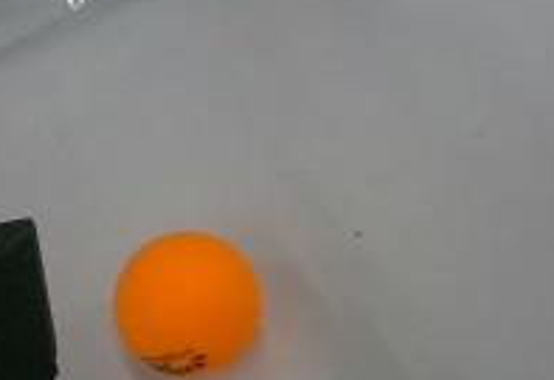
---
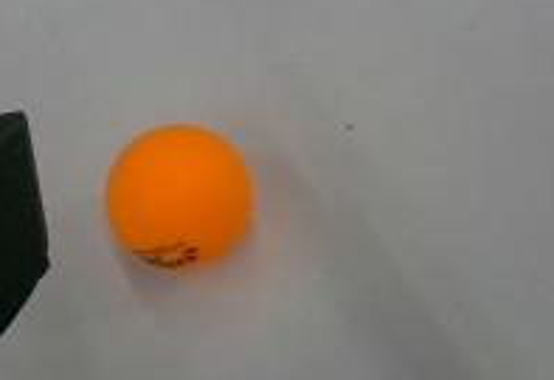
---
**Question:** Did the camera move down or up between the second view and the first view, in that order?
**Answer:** up

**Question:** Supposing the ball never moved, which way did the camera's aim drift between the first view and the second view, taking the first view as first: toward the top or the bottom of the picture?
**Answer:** the bottom

